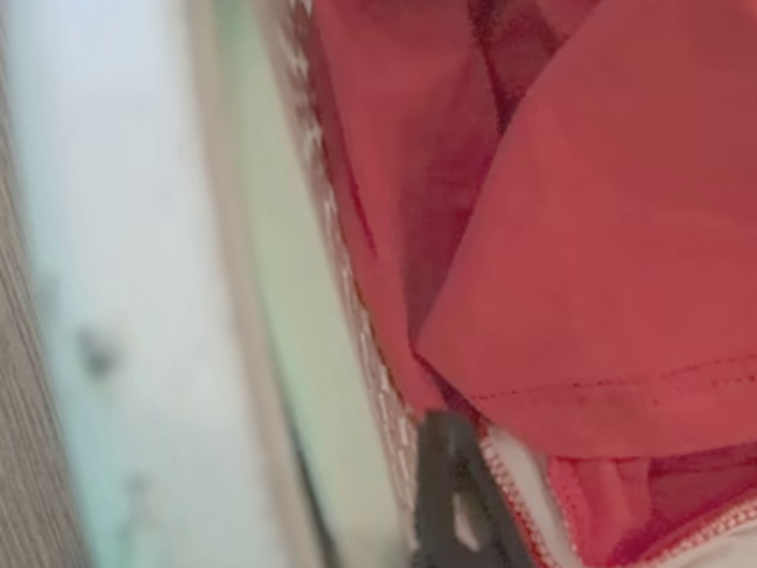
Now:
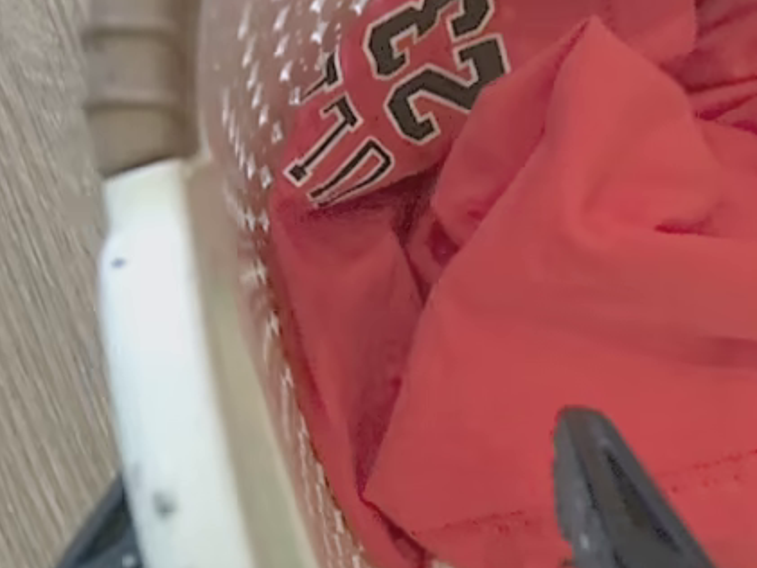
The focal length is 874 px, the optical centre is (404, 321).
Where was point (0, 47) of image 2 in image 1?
out of view
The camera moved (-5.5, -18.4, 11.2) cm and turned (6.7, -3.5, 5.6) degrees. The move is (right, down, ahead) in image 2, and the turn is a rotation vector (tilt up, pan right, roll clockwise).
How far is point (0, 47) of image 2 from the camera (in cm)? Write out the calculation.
Same point in image 1: out of view, so can't triangulate
Depth ≈ 25.9 cm
